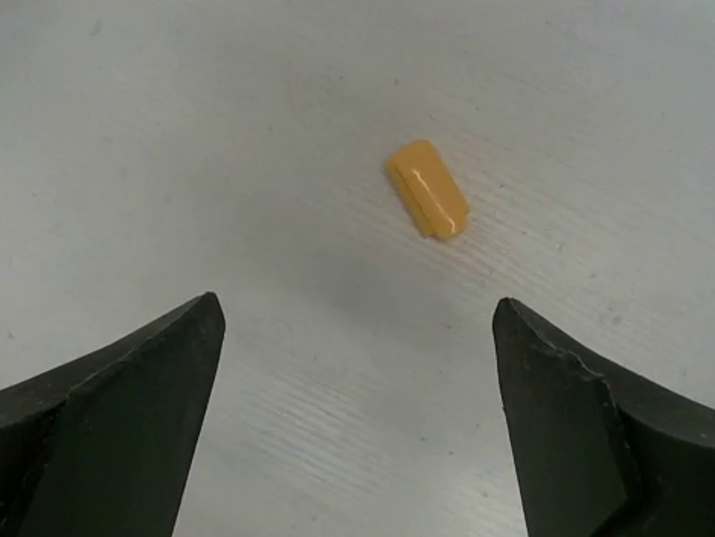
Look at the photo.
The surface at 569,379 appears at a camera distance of 9.3 centimeters.
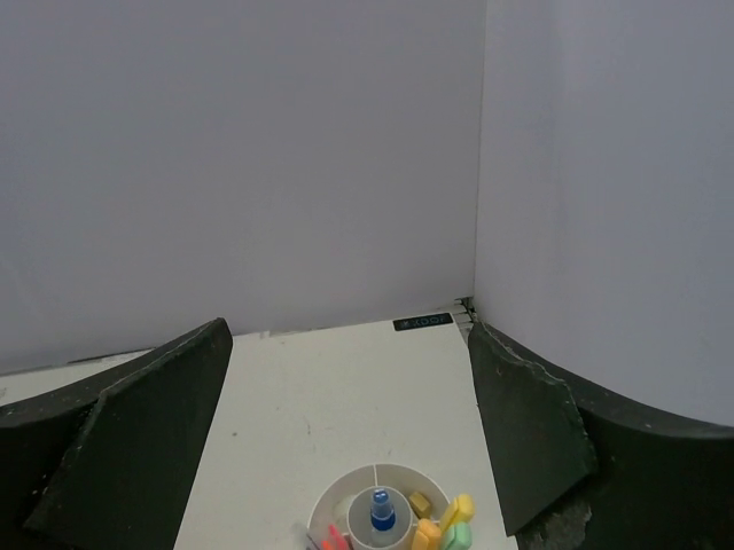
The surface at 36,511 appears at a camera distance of 6.6 centimeters.
